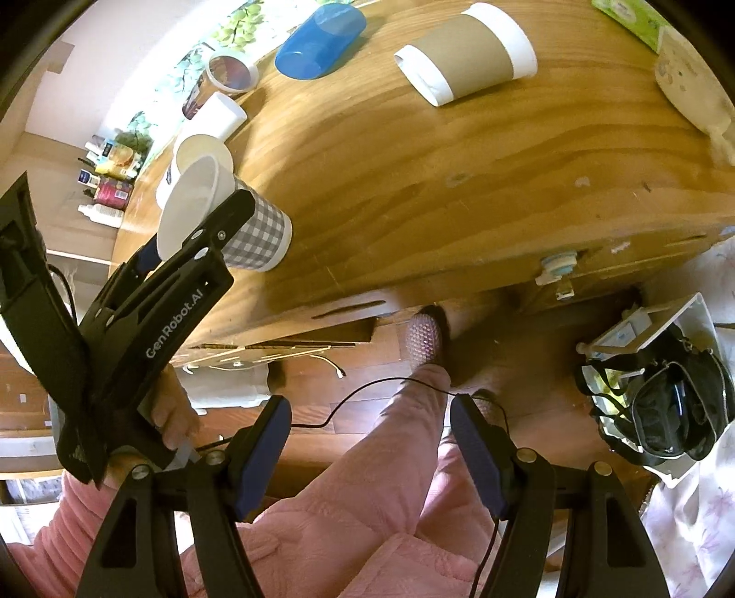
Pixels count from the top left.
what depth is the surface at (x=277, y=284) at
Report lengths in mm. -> 201 mm
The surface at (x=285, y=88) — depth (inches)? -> 9.0 in
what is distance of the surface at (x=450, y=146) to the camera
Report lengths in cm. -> 15.6 cm
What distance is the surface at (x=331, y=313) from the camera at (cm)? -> 22.3 cm
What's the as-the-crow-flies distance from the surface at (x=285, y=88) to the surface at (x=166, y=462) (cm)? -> 36.4 cm
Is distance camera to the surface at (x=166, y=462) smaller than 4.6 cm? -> no
